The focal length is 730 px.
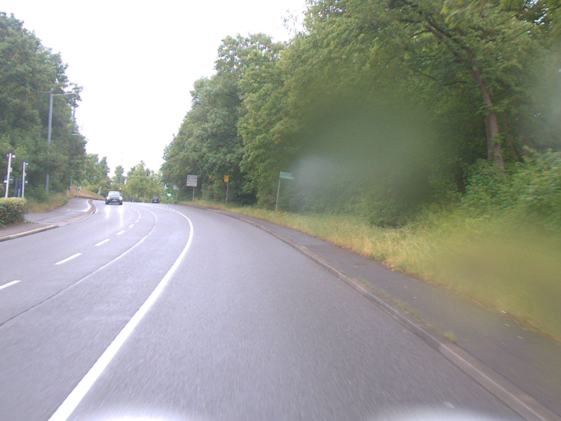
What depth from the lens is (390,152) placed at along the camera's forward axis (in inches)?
937

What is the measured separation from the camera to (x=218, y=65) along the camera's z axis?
7318cm

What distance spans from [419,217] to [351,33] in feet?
21.5

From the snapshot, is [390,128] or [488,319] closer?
[488,319]

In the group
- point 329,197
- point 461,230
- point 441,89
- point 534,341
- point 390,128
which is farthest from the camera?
point 329,197

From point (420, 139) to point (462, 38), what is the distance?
3653mm

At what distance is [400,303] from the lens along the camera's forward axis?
9.83m

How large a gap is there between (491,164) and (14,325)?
57.8ft

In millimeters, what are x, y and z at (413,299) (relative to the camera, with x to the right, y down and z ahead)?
(1899, 1204, 10368)

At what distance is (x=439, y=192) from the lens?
935 inches

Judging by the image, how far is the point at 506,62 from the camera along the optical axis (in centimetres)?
2089

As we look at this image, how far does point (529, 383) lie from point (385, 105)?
1906 cm

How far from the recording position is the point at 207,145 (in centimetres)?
7249

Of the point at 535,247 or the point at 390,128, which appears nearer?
the point at 535,247

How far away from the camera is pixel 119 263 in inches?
637

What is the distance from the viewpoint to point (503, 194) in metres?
20.8

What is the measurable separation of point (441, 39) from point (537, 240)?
818 cm

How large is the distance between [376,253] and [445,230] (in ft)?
15.8

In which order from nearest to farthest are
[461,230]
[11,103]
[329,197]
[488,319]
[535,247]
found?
1. [488,319]
2. [535,247]
3. [461,230]
4. [329,197]
5. [11,103]

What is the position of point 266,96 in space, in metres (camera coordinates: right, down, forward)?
(-1.00, -7.52, 50.22)

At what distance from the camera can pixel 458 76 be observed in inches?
940

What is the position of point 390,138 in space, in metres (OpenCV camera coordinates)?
(3.74, -2.35, 24.65)

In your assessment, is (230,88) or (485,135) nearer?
(485,135)
